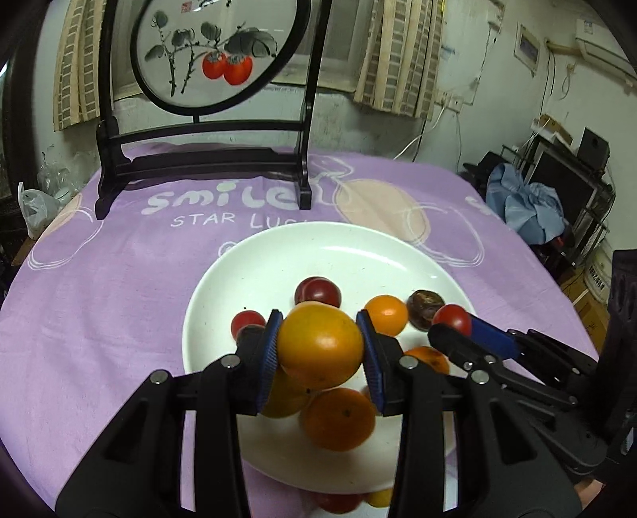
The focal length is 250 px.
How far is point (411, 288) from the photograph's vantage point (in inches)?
9.78

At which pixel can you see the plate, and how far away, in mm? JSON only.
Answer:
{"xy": [207, 303], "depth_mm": 182}

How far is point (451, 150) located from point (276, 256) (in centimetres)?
122.6

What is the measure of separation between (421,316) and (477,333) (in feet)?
0.222

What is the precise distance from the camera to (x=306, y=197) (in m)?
0.351

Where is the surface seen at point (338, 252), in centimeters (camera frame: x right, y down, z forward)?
(2.2, -0.1, 26.8)

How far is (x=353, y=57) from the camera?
30.13 inches

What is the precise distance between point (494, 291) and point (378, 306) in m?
0.207

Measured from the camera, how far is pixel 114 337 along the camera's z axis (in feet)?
0.505

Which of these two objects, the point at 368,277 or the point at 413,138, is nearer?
the point at 368,277

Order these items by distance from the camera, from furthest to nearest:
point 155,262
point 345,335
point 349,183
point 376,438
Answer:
point 349,183, point 155,262, point 376,438, point 345,335

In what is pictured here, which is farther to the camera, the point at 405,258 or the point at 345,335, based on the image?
the point at 405,258

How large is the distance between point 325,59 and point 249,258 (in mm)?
945

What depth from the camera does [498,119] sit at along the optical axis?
3.070 feet

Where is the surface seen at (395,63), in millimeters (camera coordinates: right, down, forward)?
(255, -628, 601)

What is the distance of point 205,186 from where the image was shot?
35.0 cm

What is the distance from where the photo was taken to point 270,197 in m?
0.350

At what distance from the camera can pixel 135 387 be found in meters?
0.131
